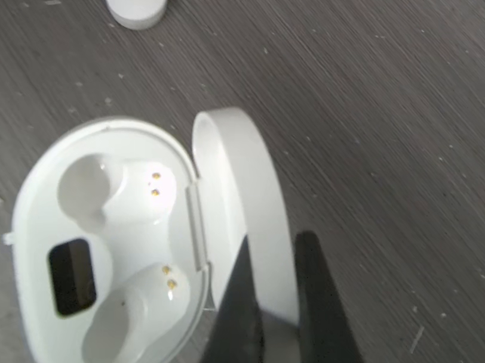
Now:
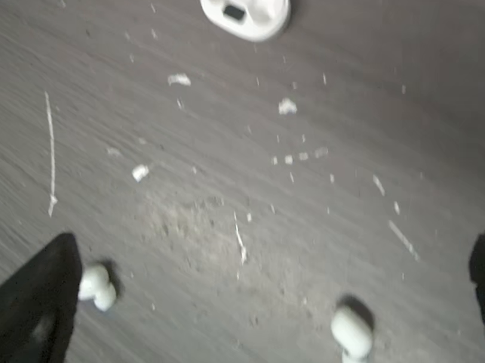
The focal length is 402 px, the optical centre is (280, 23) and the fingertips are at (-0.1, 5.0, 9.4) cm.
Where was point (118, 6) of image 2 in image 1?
[85, 50]
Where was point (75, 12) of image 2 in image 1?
[34, 24]
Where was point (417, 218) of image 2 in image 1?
out of view
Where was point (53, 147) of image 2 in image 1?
out of view
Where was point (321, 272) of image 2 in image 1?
out of view
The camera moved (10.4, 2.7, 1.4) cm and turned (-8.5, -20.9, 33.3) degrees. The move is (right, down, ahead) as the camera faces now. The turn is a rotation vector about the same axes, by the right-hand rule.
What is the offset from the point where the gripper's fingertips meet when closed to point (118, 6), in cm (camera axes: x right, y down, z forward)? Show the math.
In image 1: (85, 50)
Lens distortion: small
Without the rotation = (85, 50) rotated by (8.5, 20.9, -33.3) degrees = (264, 46)
Parallax in x = 264 - 118 = 146 px
Pixels from centre = 264 - 280 = -16 px
Depth = (focal length × move right - pixels from centre × move ahead) / parallax = (402 × 10.4 - (-16) × 1.4) / 146 = (4180.8 - (-22.4)) / 146 = 4203.2 / 146 = 28.8 cm
Right of the camera = (x - centre x) × depth / focal length = (118 - 280) × 28.8 / 402 = -11.6 cm
Down from the camera = (y - centre y) × depth / focal length = (6 - 23) × 28.8 / 402 = -1.2 cm
Offset = (right, down, depth) - fingertips = (-11.6, -1.2, 28.8) - (-0.1, 5.0, 9.4) = (-11.5, -6.2, 19.4) cm
Would closing now pinch that exact spot? no
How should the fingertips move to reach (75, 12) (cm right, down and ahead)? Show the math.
In image 1: (34, 24)
Lens distortion: small
Without the rotation = (34, 24) rotated by (8.5, 20.9, -33.3) degrees = (218, 49)
Parallax in x = 218 - 75 = 143 px
Pixels from centre = 218 - 280 = -62 px
Depth = (focal length × move right - pixels from centre × move ahead) / parallax = (402 × 10.4 - (-62) × 1.4) / 143 = (4180.8 - (-86.8)) / 143 = 4267.6 / 143 = 29.8 cm
Right of the camera = (x - centre x) × depth / focal length = (75 - 280) × 29.8 / 402 = -15.2 cm
Down from the camera = (y - centre y) × depth / focal length = (12 - 23) × 29.8 / 402 = -0.8 cm
Offset = (right, down, depth) - fingertips = (-15.2, -0.8, 29.8) - (-0.1, 5.0, 9.4) = (-15.1, -5.8, 20.4) cm
Would closing now pinch that exact spot? no
